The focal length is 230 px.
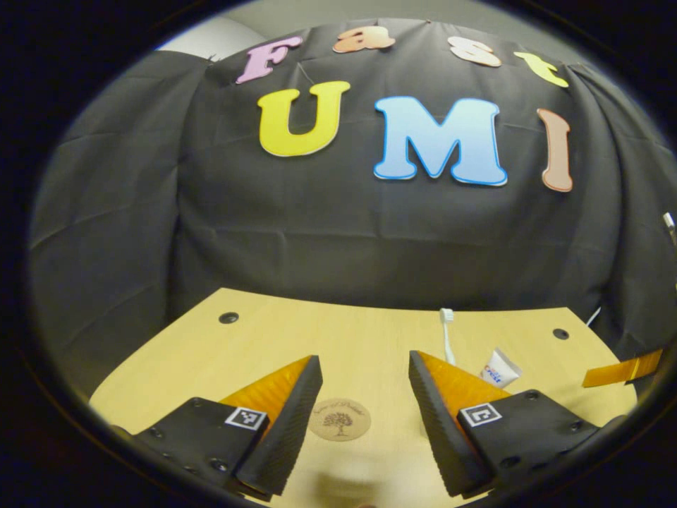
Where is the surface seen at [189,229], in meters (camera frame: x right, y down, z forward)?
(-0.737, -0.137, 0.930)

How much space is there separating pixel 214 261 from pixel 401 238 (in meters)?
0.807

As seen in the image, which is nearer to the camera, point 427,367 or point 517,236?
point 427,367

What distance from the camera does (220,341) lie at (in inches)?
18.41

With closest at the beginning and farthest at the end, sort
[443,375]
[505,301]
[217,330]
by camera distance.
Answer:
[443,375], [217,330], [505,301]

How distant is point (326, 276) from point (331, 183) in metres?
0.360

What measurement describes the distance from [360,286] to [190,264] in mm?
871

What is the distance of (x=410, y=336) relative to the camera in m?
0.489

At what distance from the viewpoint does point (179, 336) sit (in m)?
0.461

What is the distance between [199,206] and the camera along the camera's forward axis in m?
0.884

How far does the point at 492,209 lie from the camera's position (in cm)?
57.4

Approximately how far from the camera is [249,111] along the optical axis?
0.748 m

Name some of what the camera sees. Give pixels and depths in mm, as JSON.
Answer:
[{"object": "desktop", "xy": [279, 338], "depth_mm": 501}, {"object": "coaster", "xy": [340, 419], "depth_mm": 275}]

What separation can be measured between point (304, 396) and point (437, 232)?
656 mm

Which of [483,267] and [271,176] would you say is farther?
[271,176]

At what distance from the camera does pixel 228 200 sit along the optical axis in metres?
0.840

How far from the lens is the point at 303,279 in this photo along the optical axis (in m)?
0.807

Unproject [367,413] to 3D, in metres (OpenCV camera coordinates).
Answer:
(0.038, 0.301, 0.286)
